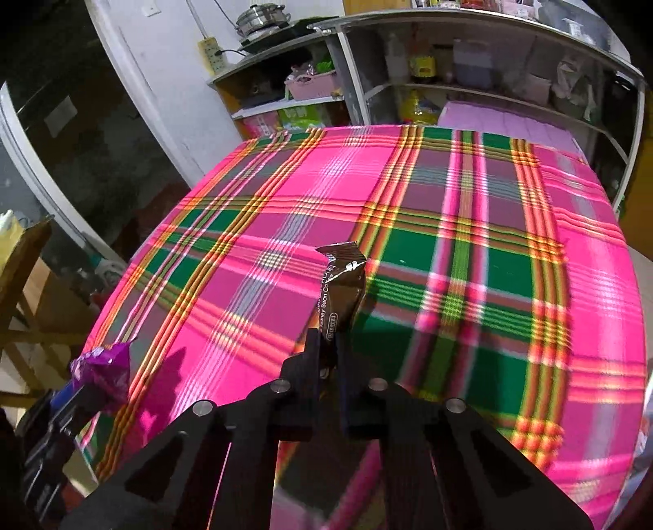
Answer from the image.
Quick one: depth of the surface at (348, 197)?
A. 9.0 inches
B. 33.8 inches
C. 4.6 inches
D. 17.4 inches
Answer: A
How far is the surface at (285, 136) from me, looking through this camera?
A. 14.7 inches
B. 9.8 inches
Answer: A
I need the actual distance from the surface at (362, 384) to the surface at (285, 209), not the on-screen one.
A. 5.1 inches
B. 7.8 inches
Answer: B
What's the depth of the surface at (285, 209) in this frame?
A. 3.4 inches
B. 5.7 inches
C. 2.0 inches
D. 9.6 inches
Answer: D
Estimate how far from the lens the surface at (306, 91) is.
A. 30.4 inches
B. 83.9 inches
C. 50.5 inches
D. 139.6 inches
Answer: A
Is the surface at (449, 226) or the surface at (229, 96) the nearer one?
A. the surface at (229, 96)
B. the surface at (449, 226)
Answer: B
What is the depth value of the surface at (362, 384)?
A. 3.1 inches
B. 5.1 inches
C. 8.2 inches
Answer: A
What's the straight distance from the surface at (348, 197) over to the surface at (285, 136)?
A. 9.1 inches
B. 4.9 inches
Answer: A
